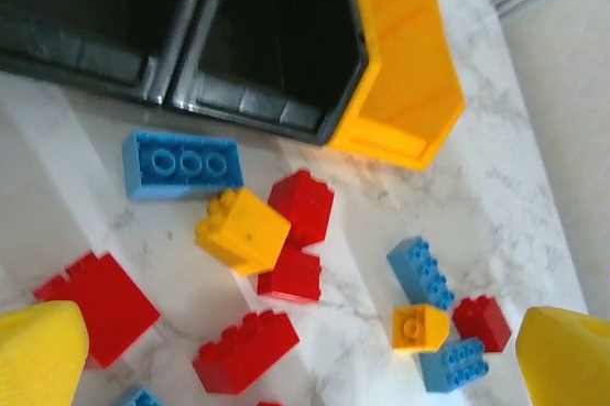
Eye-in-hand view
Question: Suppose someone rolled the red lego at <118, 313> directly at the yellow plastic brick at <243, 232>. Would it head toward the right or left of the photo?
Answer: right

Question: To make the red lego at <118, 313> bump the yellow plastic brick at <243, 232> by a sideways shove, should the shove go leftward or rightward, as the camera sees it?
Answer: rightward

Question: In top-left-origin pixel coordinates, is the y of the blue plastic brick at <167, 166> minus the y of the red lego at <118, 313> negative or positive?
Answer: negative

